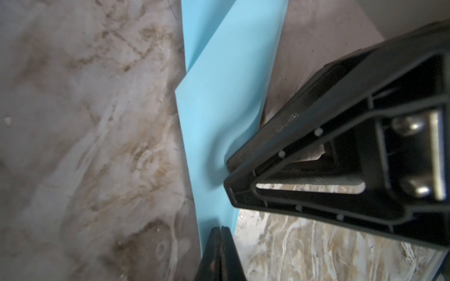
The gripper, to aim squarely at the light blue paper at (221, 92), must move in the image up.
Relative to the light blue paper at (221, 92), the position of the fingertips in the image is lower.
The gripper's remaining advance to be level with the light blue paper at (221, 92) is 4.5 cm.
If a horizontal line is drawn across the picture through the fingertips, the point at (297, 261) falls below it.
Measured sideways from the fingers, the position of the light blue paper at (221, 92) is 0.1 cm right.
